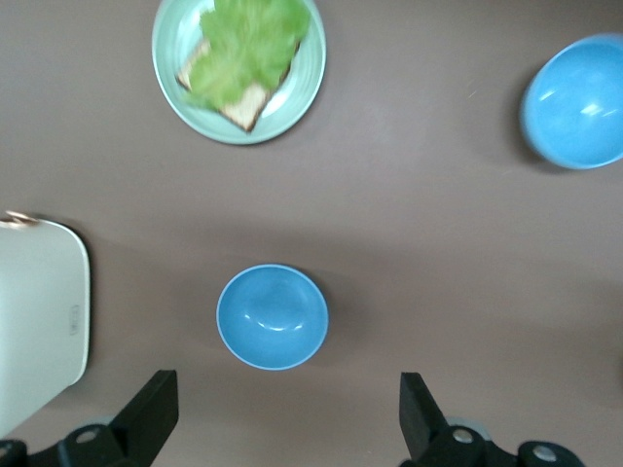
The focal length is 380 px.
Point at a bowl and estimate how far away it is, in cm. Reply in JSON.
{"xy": [271, 308], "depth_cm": 49.8}
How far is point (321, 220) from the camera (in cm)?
48.1
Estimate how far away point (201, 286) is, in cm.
50.4
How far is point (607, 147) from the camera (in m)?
0.426
